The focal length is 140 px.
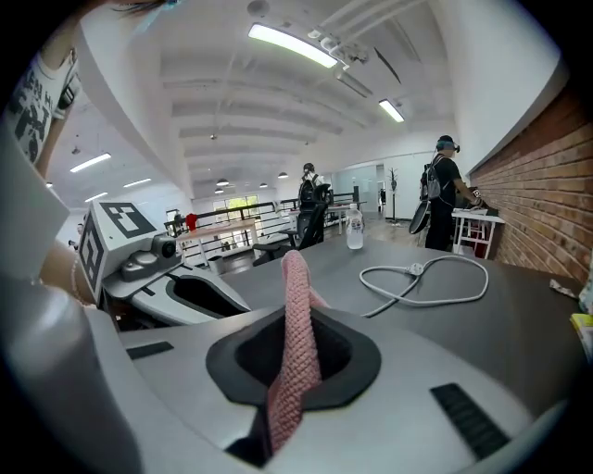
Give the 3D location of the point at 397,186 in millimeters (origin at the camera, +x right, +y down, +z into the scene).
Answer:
(3338, -1661, 4003)

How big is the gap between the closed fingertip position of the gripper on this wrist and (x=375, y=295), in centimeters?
29.4

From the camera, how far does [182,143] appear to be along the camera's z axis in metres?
2.962

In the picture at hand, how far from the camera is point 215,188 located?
5.000m

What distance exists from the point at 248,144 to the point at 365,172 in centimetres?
442.7

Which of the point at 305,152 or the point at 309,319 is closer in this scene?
the point at 309,319

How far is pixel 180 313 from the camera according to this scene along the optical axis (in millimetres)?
82

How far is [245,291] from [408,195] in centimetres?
525.2

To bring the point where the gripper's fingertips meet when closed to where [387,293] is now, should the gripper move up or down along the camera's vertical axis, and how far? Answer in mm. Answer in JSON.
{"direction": "down", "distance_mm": 86}

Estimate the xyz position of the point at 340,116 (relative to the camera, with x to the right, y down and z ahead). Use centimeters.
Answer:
(131.5, -372.1, 346.1)

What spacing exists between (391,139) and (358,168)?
1642 millimetres

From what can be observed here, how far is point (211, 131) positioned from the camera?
9.943 ft

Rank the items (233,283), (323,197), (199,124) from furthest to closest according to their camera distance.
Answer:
1. (199,124)
2. (323,197)
3. (233,283)

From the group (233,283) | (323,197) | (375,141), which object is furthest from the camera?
(375,141)

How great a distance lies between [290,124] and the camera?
3732 mm

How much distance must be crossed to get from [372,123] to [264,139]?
3875 mm

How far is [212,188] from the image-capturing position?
496.4cm

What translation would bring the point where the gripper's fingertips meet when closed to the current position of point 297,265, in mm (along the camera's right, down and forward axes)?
(7, -30, 1)

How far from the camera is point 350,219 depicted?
22.76 inches

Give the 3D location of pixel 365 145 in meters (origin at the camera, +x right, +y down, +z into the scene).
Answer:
(2.485, -3.323, 4.345)

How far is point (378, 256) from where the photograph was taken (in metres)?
0.497

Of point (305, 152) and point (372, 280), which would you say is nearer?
point (372, 280)

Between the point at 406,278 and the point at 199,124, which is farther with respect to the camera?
the point at 199,124

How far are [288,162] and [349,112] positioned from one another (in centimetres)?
312.7

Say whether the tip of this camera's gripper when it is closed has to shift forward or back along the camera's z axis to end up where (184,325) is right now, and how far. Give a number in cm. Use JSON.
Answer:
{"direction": "back", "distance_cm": 3.0}

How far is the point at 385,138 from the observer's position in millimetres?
3717

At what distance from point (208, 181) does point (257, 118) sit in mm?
3269
